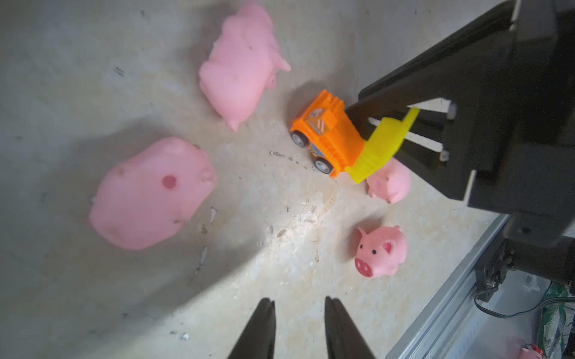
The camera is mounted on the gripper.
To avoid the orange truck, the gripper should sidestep left.
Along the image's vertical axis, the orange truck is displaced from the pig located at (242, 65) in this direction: down.
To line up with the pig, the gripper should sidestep left.
